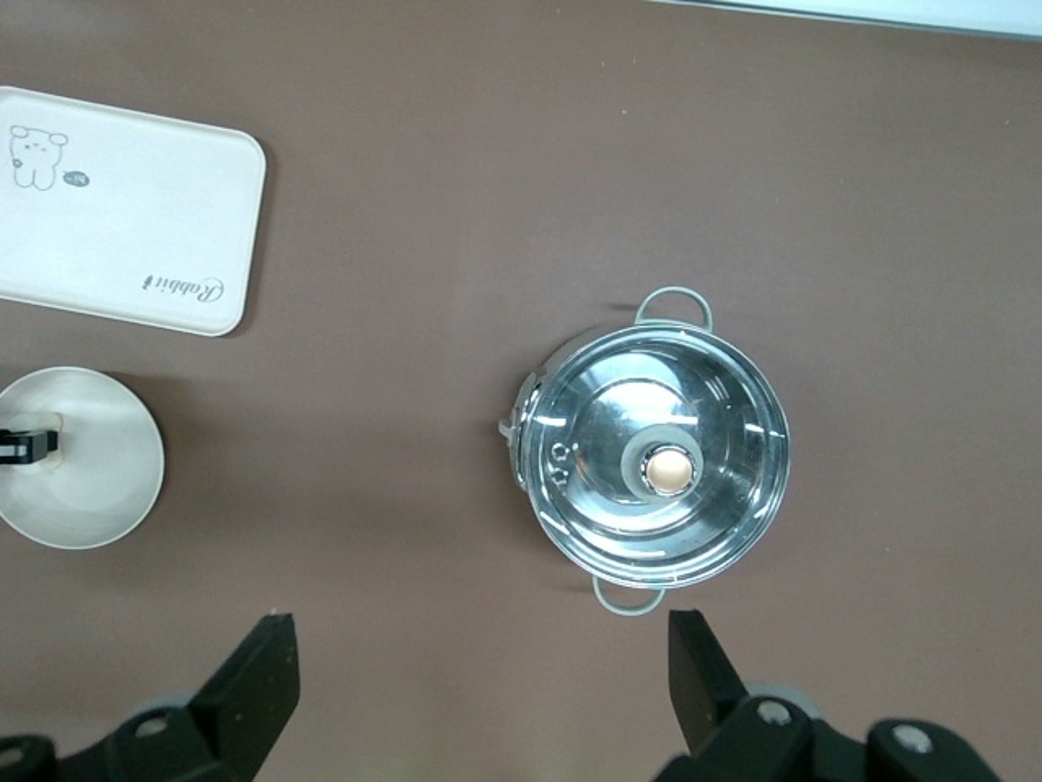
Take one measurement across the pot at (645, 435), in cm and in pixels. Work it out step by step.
Physical size ≈ 24.3 cm
Edge pixels: (537, 519), (768, 384)
Size in pixels = √((768 − 537)² + (519 − 384)²) = 268 px
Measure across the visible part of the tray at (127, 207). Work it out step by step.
Physical size ≈ 22.1 cm
Edge pixels: (101, 314), (138, 112)
Size in pixels = √((138 − 101)² + (314 − 112)²) = 205 px
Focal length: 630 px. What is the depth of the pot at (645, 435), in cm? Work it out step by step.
Distance from the camera = focal length × physical size / size in pixels = 630 × 24.3 / 268 = 57.1 cm
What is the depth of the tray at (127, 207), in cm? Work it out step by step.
Distance from the camera = focal length × physical size / size in pixels = 630 × 22.1 / 205 = 67.9 cm
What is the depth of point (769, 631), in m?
0.713
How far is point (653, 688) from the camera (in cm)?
71.7
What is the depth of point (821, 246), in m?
0.684
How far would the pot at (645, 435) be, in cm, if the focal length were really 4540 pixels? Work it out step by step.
Distance from the camera = focal length × physical size / size in pixels = 4540 × 24.3 / 268 = 411.6 cm
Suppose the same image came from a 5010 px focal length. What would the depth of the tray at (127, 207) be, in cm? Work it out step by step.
Distance from the camera = focal length × physical size / size in pixels = 5010 × 22.1 / 205 = 540.1 cm
